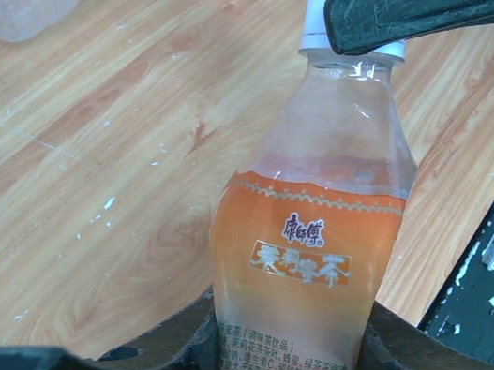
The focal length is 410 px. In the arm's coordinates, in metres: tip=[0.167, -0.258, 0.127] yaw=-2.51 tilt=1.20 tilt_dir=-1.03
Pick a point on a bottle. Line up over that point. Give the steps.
Bottle: pixel (305, 229)
Spot straight below the gripper: (287, 275)
Offset right in the picture ≈ -0.009 m (as if seen from straight overhead; perspective puts the point's pixel right of the landing spot)
Offset up in the picture ≈ 0.001 m
Picture right, in the arm's axes = (cos(yaw), sin(yaw)) = (cos(-2.51), sin(-2.51)) = (-0.807, -0.590)
Picture up, in the arm's axes = (-sin(yaw), cos(yaw)) = (0.590, -0.807)
Move = offset right × picture right + offset up × picture up = -0.009 × (-0.807, -0.590) + 0.001 × (0.590, -0.807) = (0.008, 0.005) m
New position = tip + move = (0.167, -0.258) + (0.008, 0.005) = (0.175, -0.253) m
Length of the move = √(0.008² + 0.005²) = 0.009 m
Lined up before the move (within 0.02 m)? 0.009 < 0.02, so yes
